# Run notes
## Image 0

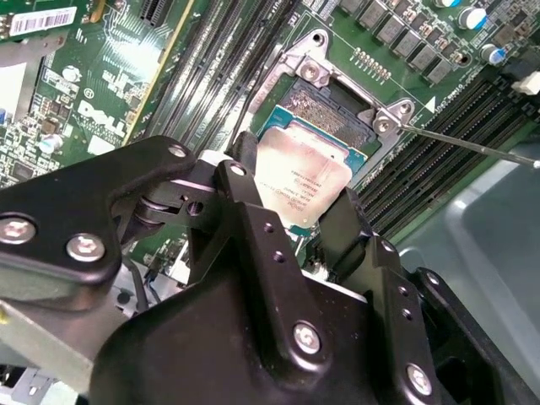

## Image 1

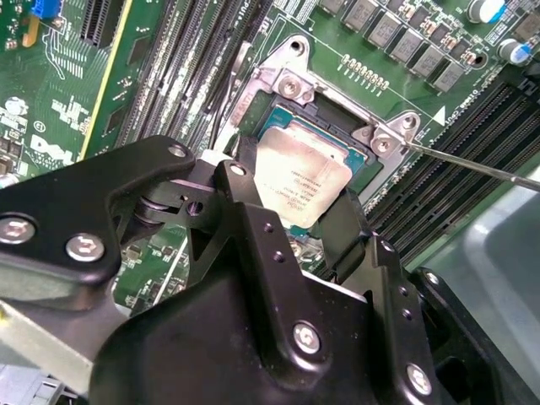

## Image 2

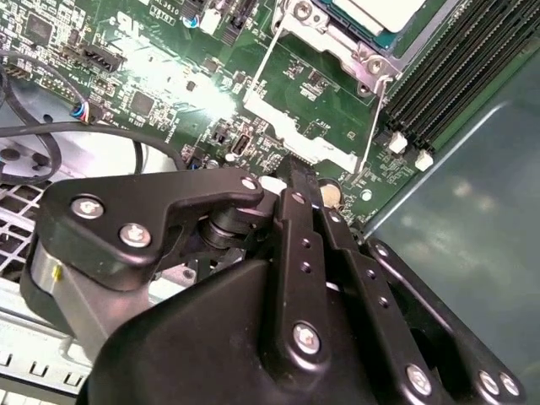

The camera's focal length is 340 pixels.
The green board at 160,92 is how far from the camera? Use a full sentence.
The depth of the green board at 160,92 is 185 mm.
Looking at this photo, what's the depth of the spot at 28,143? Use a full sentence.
The spot at 28,143 appears at a camera distance of 216 mm.
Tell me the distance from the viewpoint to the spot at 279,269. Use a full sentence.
The spot at 279,269 has a depth from the camera of 82 mm.
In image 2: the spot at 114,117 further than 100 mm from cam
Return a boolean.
True
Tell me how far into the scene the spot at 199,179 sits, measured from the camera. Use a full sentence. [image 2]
The spot at 199,179 lies at roughly 106 mm from the camera.
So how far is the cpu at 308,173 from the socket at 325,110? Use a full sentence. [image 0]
The 3D distance between the cpu at 308,173 and the socket at 325,110 comes to 41 mm.
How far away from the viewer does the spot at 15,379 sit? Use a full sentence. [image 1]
The spot at 15,379 sits 214 mm from the camera.
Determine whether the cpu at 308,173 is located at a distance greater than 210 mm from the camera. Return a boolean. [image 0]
False
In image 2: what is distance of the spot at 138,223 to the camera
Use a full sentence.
The camera is separated from the spot at 138,223 by 77 mm.
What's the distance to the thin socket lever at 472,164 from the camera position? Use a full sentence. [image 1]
The distance from the camera to the thin socket lever at 472,164 comes out to 109 mm.
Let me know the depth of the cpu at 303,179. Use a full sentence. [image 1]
In camera coordinates, the cpu at 303,179 has a depth of 152 mm.
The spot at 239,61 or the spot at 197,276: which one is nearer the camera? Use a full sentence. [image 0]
Between the spot at 239,61 and the spot at 197,276, the one more in the foreground is the spot at 197,276.
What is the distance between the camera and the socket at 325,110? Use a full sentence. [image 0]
The socket at 325,110 appears at a camera distance of 170 mm.
